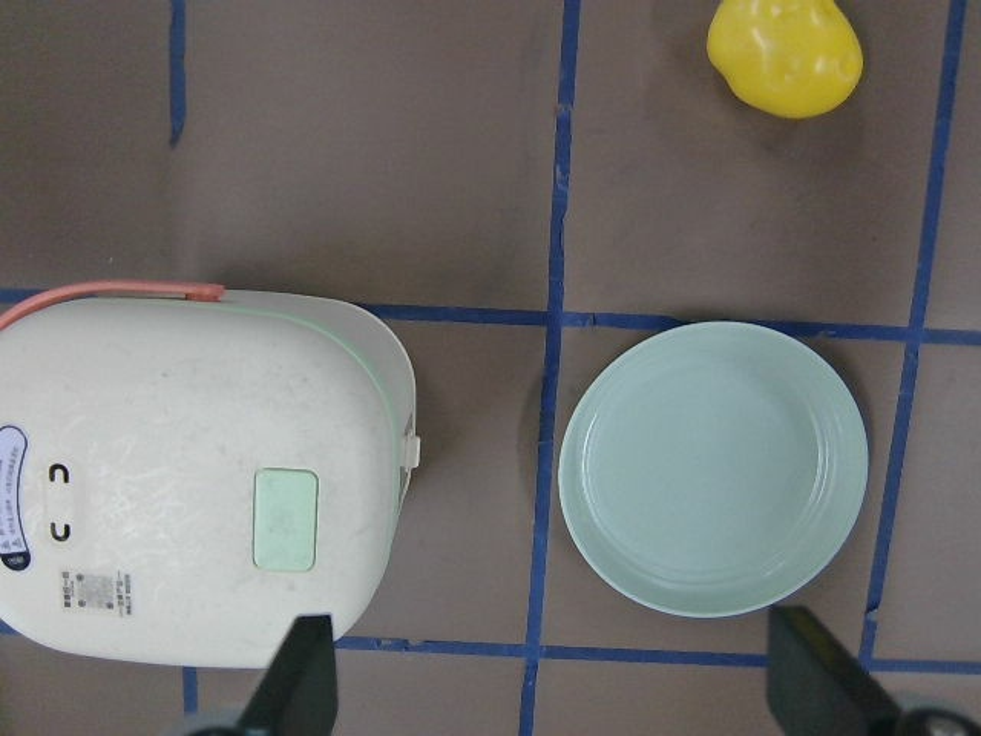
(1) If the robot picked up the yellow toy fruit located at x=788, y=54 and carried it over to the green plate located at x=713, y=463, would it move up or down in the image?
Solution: Down.
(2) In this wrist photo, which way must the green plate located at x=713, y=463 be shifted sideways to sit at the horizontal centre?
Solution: Left.
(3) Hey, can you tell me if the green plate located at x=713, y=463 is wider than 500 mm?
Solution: No.
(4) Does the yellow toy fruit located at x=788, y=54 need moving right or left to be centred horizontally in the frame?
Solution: Left.
